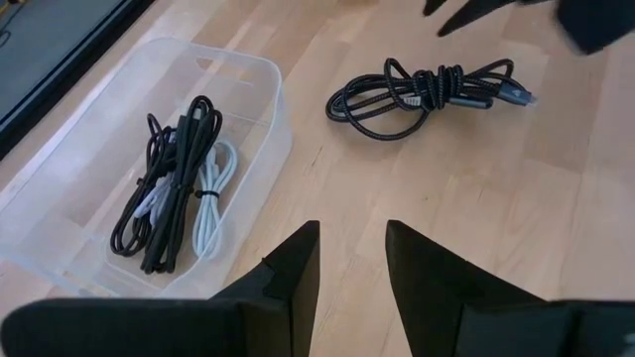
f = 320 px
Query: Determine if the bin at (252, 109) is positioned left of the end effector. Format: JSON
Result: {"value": true}
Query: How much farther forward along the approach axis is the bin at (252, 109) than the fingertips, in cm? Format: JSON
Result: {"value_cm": 25.7}
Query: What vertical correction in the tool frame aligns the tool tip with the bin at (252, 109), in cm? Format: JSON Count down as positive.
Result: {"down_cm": -1.1}
